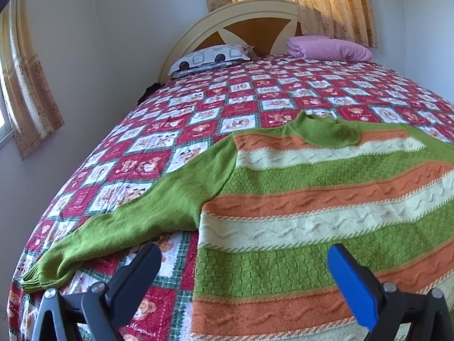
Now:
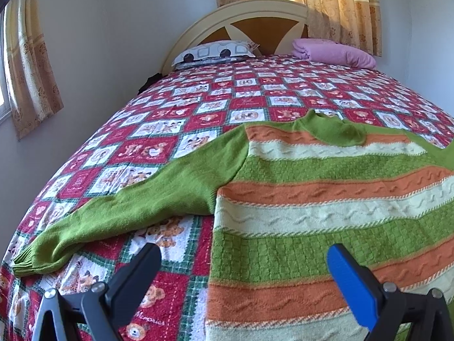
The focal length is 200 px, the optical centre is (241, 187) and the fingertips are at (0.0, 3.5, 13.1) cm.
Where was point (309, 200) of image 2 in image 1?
[296, 211]
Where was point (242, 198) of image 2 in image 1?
[227, 212]
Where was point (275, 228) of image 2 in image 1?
[259, 242]
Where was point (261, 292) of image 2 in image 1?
[243, 307]
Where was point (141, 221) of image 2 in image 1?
[133, 239]
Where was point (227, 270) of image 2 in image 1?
[210, 286]
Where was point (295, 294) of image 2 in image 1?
[277, 310]
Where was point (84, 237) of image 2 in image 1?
[84, 255]
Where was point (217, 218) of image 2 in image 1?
[201, 235]
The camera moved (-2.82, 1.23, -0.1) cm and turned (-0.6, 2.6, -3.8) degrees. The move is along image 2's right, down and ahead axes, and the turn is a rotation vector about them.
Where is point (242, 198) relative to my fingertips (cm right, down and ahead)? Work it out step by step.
Same point in image 1: (227, 212)
Lens distortion: small
Without the rotation = (227, 212) rotated by (0.6, -2.6, 3.8) degrees = (216, 209)
Disparity in x = 216 - 242 = -26 px
Pixels from centre = 216 - 241 = -25 px
Depth = (focal length * move right - pixels from centre * move ahead) / disparity = (200 * (-2.82) - (-25) * (-0.1)) / (-26) = (-564 - 2.5) / (-26) = -566.5 / (-26) = 21.8 cm
Right of the camera = (x - centre x) * depth / focal length = (242 - 241) * 21.8 / 200 = 0.1 cm
Down from the camera = (y - centre y) * depth / focal length = (198 - 187) * 21.8 / 200 = 1.2 cm
From the fingertips = (right, down, depth) - fingertips = (0.1, 1.2, 21.8) - (0.0, 3.5, 13.1) = (0.1, -2.3, 8.7) cm
If I closed now, would that point be between the fingertips? no
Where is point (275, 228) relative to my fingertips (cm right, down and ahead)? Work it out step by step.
Same point in image 1: (259, 242)
Lens distortion: small
Without the rotation = (259, 242) rotated by (0.6, -2.6, 3.8) degrees = (246, 240)
Disparity in x = 246 - 275 = -29 px
Pixels from centre = 246 - 241 = 5 px
Depth = (focal length * move right - pixels from centre * move ahead) / disparity = (200 * (-2.82) - 5 * (-0.1)) / (-29) = (-564 - (-0.5)) / (-29) = -563.5 / (-29) = 19.4 cm
Right of the camera = (x - centre x) * depth / focal length = (275 - 241) * 19.4 / 200 = 3.3 cm
Down from the camera = (y - centre y) * depth / focal length = (228 - 187) * 19.4 / 200 = 4.0 cm
From the fingertips = (right, down, depth) - fingertips = (3.3, 4.0, 19.4) - (0.0, 3.5, 13.1) = (3.3, 0.5, 6.3) cm
If I closed now, would that point be between the fingertips? no
